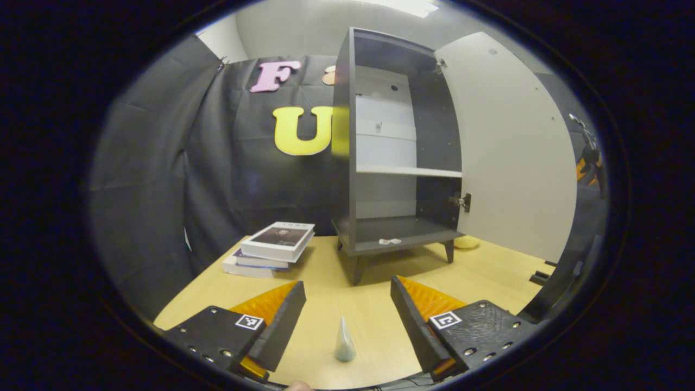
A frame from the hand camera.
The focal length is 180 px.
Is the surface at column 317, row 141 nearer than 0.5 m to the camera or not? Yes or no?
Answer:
no
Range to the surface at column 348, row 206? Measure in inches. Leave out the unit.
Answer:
15
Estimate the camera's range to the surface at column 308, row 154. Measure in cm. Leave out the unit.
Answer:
80
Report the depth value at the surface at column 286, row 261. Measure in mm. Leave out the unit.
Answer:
438
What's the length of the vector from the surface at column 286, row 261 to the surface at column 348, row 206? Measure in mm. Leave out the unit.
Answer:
257
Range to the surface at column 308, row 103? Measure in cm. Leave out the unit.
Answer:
81
